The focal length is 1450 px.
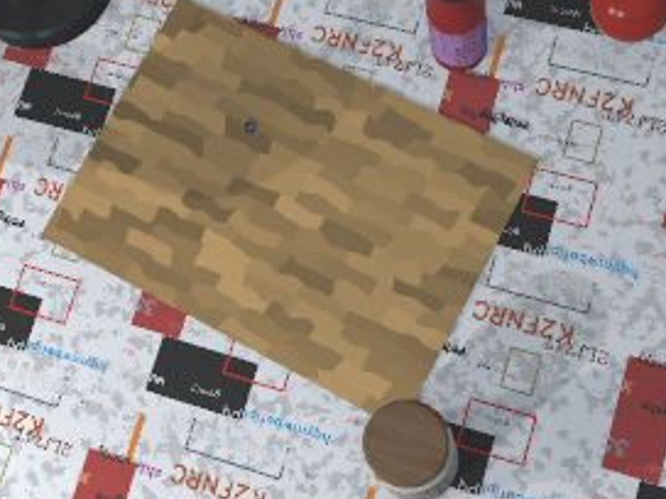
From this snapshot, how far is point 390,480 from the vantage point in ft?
3.479

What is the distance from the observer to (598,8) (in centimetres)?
121.7

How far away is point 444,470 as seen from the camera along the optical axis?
1076 millimetres

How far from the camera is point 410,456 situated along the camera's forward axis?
1.063 metres

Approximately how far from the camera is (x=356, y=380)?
3.985 feet

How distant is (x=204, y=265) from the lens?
4.104 feet
